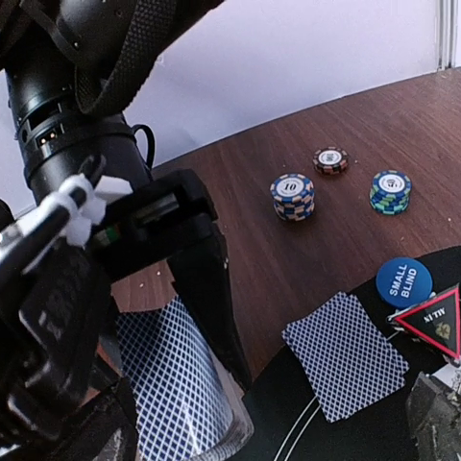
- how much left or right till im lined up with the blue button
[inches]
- Right: 4.2 inches.
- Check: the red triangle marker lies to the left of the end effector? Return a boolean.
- False
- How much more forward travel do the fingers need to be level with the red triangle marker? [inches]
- 4.3 inches.
